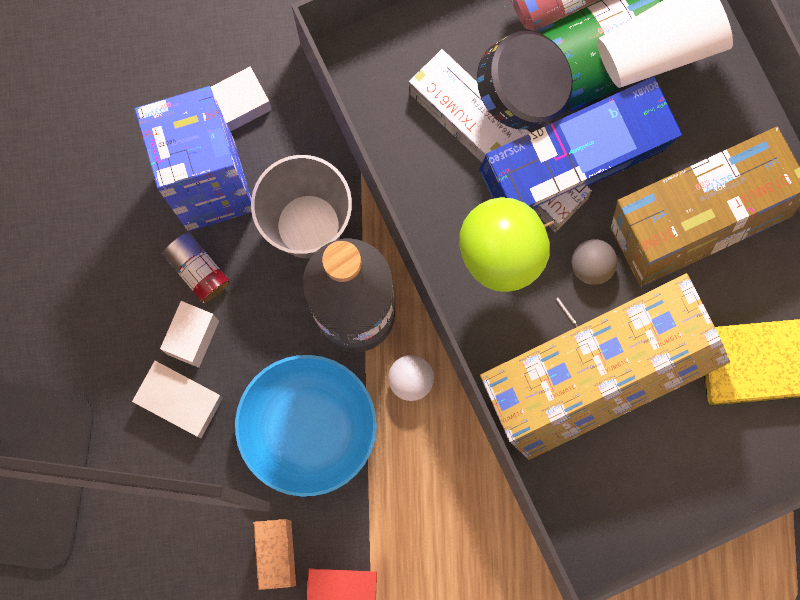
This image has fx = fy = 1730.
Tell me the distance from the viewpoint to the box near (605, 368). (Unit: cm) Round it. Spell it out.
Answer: One hundred fifty-three centimetres.
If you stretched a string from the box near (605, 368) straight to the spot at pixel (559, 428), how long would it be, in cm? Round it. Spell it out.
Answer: Seven centimetres.
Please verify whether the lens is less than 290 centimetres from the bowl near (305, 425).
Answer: Yes.
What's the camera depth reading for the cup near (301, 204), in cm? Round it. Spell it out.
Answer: One hundred sixty-six centimetres.
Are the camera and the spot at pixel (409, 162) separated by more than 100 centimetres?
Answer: Yes.
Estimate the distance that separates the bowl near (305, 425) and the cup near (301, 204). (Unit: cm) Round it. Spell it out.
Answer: Twenty-one centimetres.
